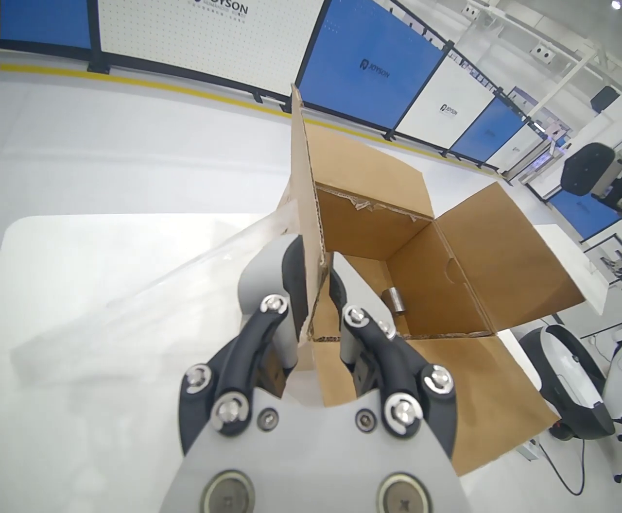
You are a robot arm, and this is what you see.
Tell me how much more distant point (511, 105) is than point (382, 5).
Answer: 1393 mm
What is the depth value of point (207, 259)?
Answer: 384 mm
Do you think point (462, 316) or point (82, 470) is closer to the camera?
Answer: point (82, 470)
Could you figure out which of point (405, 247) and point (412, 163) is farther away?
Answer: point (412, 163)
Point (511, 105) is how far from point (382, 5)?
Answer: 2723 mm
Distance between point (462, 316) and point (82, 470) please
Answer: 521 mm
